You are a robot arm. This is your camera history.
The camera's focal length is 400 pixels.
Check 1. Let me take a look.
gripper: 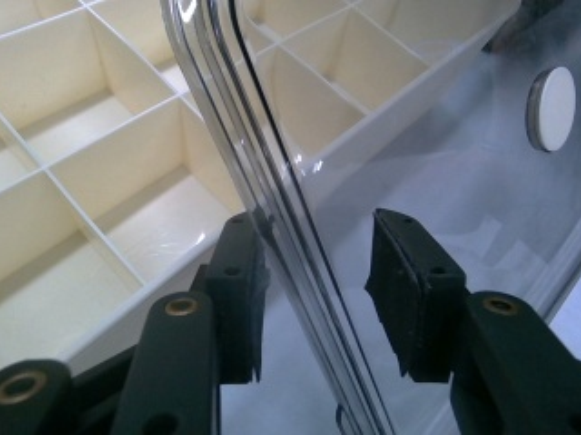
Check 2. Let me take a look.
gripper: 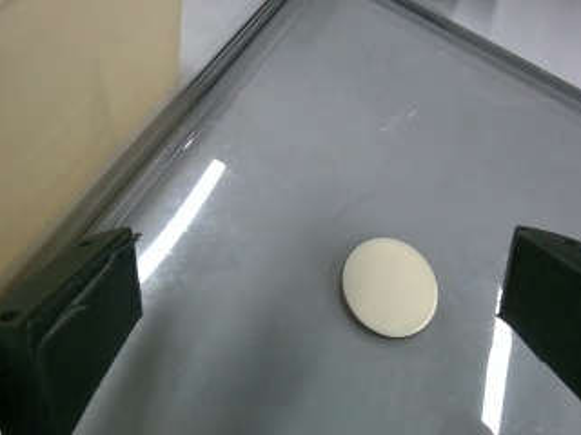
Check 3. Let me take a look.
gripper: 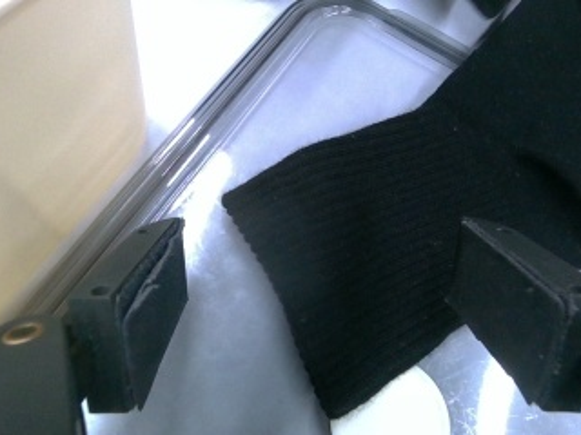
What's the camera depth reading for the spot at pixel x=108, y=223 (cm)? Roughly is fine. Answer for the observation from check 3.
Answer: 12cm
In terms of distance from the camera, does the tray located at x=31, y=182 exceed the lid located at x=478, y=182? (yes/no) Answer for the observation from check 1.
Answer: No
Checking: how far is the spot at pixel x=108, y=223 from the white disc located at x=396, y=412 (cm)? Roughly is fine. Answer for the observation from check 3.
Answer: 10cm
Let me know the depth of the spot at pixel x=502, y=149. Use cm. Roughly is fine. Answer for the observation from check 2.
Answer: 18cm
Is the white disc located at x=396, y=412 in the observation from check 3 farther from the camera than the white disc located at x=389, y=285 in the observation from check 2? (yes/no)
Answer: No
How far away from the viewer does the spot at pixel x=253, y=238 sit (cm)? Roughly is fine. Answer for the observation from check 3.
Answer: 11cm
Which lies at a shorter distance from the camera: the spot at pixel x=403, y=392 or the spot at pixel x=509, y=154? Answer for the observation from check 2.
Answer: The spot at pixel x=403, y=392
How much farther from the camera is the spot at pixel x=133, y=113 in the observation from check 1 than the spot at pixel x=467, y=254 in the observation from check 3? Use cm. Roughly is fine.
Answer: 12cm
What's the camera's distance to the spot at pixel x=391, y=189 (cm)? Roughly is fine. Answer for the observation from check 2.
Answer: 16cm
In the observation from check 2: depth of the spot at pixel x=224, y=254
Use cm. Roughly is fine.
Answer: 13cm
